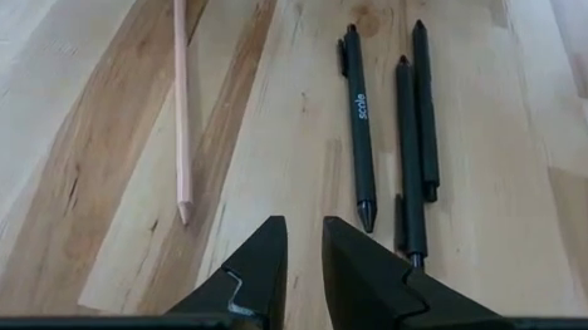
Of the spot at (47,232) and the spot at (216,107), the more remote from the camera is the spot at (216,107).
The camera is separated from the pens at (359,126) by 22.5 cm.
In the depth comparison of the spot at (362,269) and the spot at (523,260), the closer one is the spot at (362,269).
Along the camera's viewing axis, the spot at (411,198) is 20.7 cm out.
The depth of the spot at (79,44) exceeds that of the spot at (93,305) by 7.3 cm.
